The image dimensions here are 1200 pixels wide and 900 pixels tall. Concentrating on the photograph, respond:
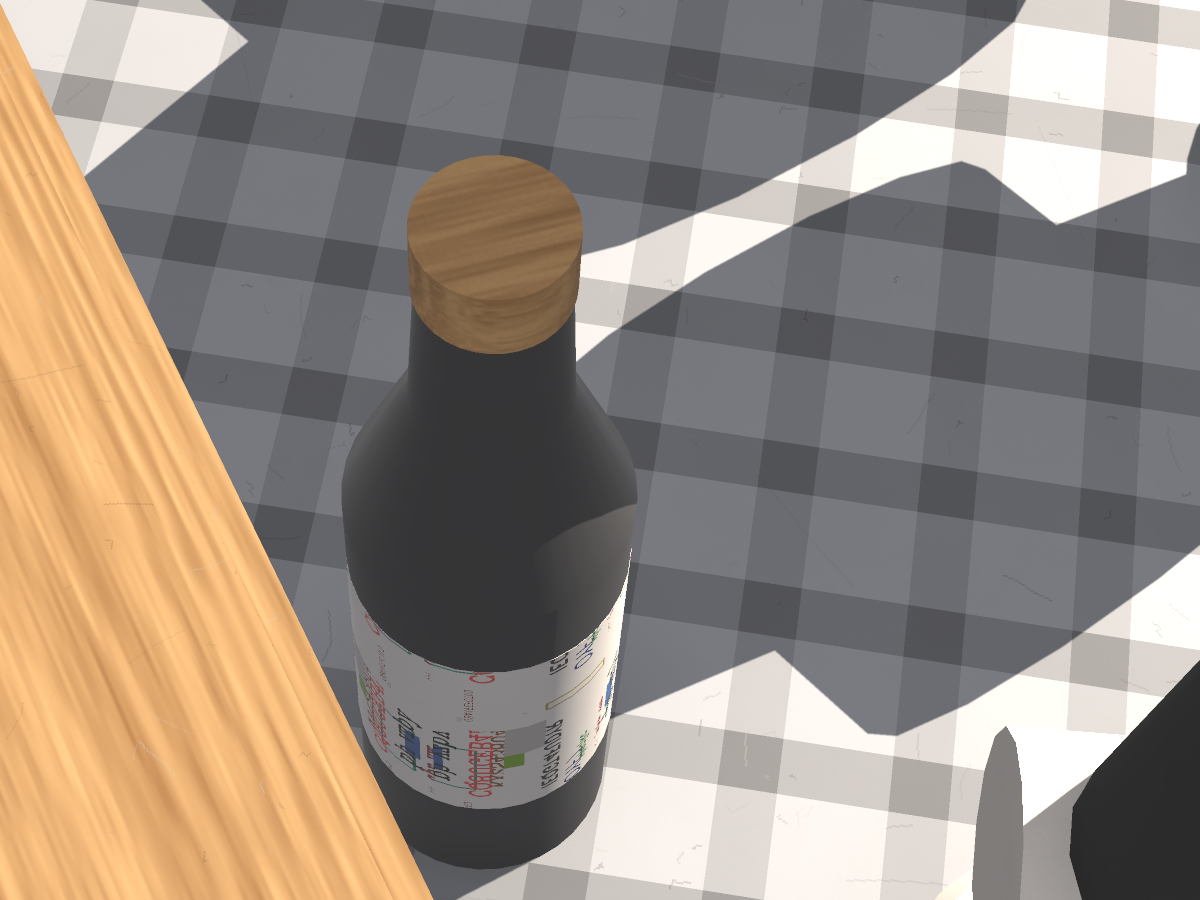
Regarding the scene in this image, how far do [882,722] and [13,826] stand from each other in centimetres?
38.5

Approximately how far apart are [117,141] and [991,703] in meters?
0.293

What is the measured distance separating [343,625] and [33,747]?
36.1 cm

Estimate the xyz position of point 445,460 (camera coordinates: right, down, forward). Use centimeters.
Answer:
(-2.9, 0.2, 46.4)

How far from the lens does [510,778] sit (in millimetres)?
559

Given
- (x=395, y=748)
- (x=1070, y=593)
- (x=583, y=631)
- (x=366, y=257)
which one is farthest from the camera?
(x=366, y=257)

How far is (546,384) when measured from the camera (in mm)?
446

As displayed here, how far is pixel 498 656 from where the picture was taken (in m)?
0.502

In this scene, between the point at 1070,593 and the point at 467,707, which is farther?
the point at 1070,593

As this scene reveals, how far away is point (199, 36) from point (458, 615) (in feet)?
0.992

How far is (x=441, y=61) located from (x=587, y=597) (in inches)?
11.00

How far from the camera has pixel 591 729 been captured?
56.5cm

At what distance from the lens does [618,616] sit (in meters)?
0.528

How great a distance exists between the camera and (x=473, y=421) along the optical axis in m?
0.450

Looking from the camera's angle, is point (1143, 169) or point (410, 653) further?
point (1143, 169)

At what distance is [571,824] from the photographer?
607 millimetres

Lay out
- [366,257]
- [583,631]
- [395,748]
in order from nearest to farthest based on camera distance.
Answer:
[583,631] < [395,748] < [366,257]

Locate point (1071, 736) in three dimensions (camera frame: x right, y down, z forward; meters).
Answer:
(0.093, 0.057, 0.493)

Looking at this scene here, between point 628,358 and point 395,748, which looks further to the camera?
point 628,358

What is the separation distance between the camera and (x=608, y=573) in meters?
0.497

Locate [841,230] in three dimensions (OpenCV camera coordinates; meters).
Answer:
(0.069, -0.063, 0.708)

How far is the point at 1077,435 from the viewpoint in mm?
678

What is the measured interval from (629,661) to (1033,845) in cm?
18.6
